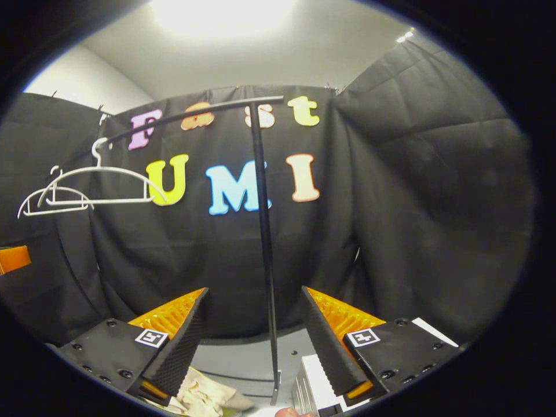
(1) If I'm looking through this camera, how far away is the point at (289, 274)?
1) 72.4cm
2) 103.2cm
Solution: 2)
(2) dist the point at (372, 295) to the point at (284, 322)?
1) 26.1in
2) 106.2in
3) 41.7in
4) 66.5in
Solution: 1)
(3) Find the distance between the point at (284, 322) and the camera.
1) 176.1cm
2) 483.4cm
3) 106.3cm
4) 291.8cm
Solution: 3)
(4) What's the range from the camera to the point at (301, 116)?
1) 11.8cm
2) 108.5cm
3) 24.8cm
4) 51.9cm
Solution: 2)
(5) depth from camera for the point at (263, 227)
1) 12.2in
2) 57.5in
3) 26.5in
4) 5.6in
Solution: 1)
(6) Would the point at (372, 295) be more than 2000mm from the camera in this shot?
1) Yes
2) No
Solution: 2)
